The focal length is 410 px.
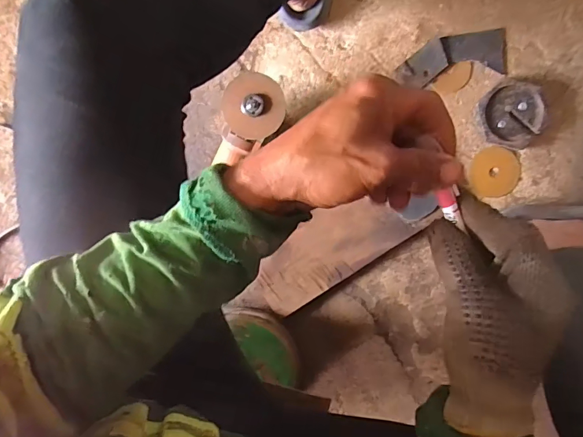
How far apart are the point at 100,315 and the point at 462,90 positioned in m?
0.580

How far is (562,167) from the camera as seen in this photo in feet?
1.959

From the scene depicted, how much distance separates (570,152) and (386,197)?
1.577 ft

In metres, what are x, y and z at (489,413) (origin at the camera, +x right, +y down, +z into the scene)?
(0.119, 0.117, 0.239)

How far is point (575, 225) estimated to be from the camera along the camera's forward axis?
0.532 m

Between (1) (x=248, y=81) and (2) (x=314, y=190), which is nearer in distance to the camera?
(2) (x=314, y=190)

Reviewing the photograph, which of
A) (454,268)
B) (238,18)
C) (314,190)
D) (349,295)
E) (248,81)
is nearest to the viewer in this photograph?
(314,190)

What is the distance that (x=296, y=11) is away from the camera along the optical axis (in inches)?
23.75

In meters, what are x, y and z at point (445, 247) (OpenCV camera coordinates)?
(0.100, 0.019, 0.260)

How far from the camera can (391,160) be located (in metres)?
0.223

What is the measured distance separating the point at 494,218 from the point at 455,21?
1.519 ft

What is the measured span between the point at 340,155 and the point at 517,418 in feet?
0.617

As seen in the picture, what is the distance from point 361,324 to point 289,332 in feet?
0.392

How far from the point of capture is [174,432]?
11.10 inches

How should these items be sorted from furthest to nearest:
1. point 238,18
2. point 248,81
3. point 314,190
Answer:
point 248,81 → point 238,18 → point 314,190

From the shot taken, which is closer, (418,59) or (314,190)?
(314,190)

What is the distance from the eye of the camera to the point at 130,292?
23.8cm

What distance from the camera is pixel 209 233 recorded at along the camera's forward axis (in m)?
0.232

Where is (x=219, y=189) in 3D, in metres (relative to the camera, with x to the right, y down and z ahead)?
(-0.039, -0.016, 0.230)

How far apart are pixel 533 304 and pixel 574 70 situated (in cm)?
52.5

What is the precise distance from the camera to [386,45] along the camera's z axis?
24.28 inches

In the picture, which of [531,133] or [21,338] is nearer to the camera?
[21,338]

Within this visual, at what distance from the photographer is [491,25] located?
1.931 feet
